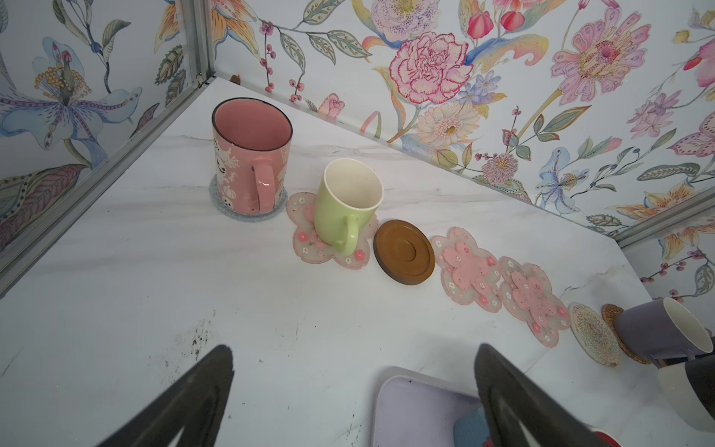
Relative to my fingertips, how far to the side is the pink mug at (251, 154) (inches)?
From here, 4.2 in to the left.
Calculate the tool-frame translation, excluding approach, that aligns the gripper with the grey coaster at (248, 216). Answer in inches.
The in-plane displacement from the gripper axis to the grey coaster at (248, 216) amounts to 5.8 in to the left and 2.8 in down.
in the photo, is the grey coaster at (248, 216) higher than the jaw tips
Yes.
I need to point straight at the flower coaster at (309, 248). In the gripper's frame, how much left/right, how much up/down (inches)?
It's 2.4 in to the left and 4.5 in down.
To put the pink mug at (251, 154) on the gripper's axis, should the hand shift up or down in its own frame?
In the end effector's frame, the vertical direction toward the pink mug at (251, 154) is up.
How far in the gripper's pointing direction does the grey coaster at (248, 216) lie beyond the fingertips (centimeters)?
Close to 26.1 cm.
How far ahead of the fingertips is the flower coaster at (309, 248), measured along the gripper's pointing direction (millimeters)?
249 mm in the pointing direction.
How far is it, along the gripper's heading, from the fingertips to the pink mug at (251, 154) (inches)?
Estimated 8.2 in.
